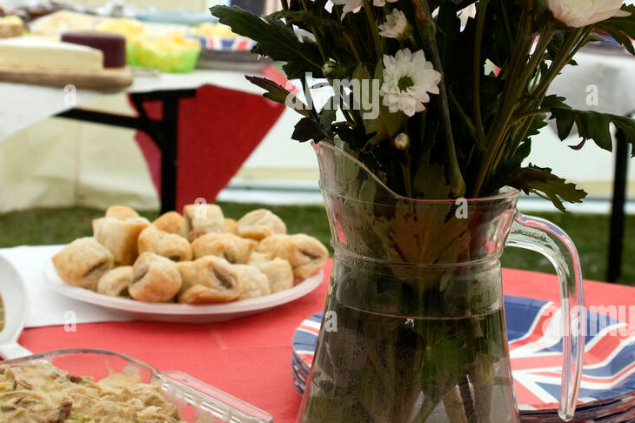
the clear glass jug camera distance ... 1.0 m
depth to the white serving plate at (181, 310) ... 1.3 m
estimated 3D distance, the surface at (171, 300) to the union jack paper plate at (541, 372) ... 0.3 m
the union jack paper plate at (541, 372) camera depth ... 1.2 m
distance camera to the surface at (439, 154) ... 1.0 m
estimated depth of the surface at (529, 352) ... 1.3 m
